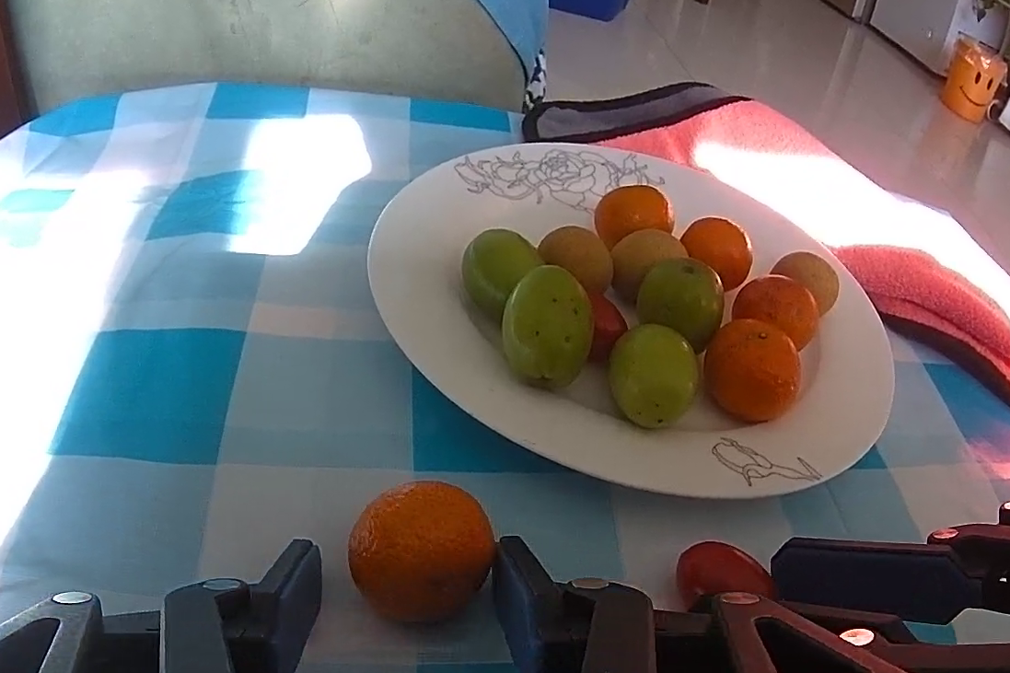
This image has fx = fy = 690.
Query: To swap the loose orange at (420, 550) and the tomato at (719, 567), which way should someone at the camera slide the loose orange at (420, 550), right or left?
Result: right
Query: Which way, rightward or leftward in the camera's view, must the tomato at (719, 567) be slid to knock into the loose orange at (420, 550)?
Result: leftward
